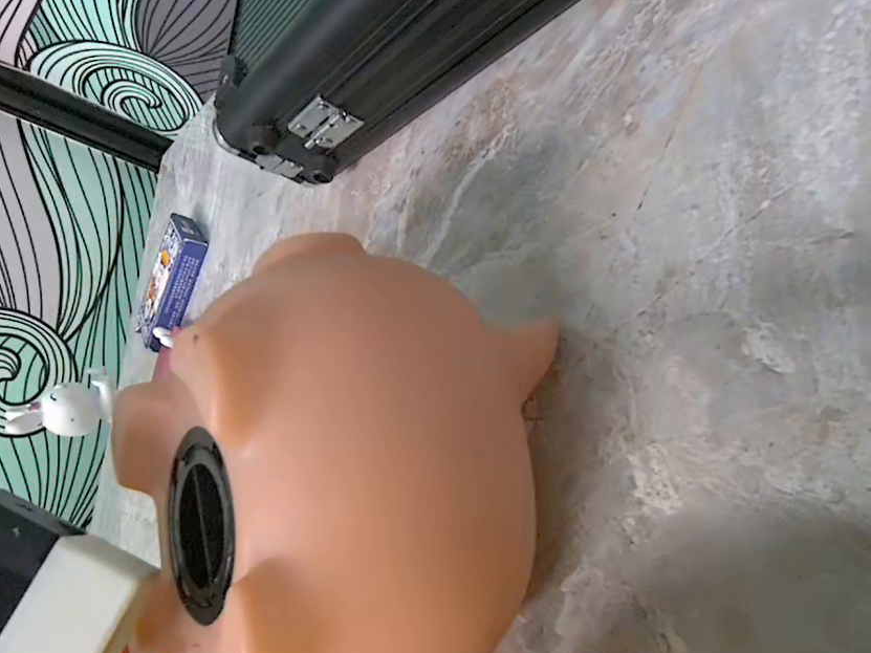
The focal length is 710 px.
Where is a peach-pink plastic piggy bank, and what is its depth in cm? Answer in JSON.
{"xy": [325, 453], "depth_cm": 14.6}
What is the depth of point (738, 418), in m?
0.165
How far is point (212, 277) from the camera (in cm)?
51.6
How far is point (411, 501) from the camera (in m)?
0.151
